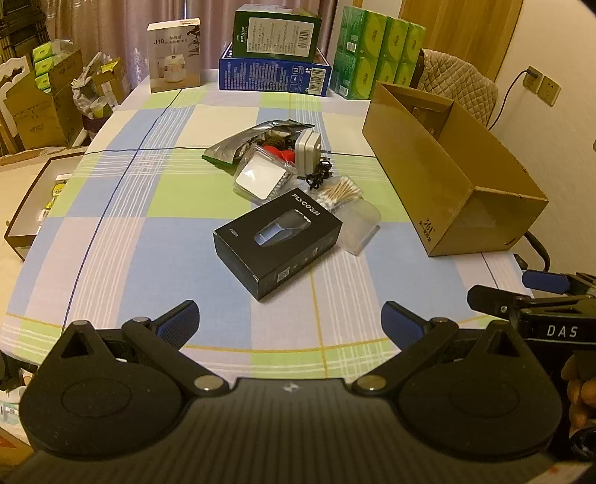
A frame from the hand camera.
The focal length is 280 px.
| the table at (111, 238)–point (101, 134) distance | 31.6 cm. |
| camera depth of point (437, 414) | 4.4 cm. |
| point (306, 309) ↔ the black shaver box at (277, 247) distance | 7.6 cm. |
